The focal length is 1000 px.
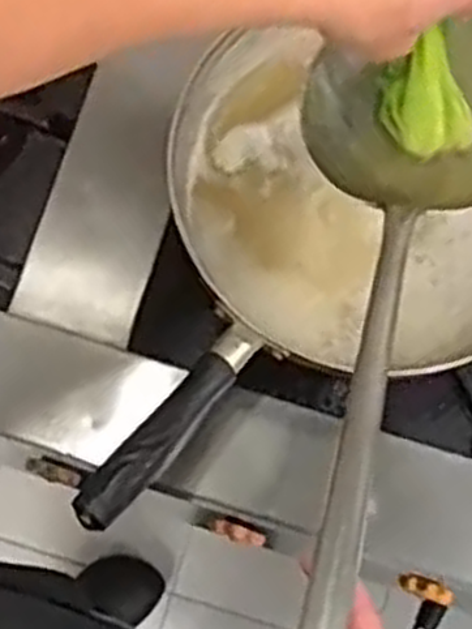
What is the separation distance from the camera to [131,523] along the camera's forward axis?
1.418 metres

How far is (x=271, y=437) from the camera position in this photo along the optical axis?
725 millimetres

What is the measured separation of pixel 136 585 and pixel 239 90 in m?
0.821

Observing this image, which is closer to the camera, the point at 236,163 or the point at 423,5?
the point at 423,5

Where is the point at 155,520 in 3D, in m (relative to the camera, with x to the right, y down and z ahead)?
(-0.115, 0.294, 1.409)

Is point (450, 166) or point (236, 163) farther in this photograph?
point (236, 163)

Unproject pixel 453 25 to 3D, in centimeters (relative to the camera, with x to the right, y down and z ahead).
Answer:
(12.0, -15.9, 57.8)

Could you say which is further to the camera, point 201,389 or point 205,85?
point 205,85

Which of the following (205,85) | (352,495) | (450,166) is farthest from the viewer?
(205,85)

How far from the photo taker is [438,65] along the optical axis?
0.577 meters

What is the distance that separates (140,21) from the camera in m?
0.409

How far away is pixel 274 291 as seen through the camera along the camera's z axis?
691 mm

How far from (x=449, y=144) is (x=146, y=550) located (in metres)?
0.943

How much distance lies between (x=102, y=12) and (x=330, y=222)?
0.333 metres

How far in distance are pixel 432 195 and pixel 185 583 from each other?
91.0 cm

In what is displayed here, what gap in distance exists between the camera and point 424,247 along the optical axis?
0.714 metres

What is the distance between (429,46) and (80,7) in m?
0.252

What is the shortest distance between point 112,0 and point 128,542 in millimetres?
1119

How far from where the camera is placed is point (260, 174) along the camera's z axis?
73.9 centimetres

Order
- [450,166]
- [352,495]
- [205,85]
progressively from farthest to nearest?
[205,85], [450,166], [352,495]

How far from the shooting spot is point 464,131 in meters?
0.597

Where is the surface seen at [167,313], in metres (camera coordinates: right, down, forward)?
(-0.050, 0.000, 0.733)

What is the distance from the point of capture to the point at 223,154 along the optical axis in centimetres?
73.8
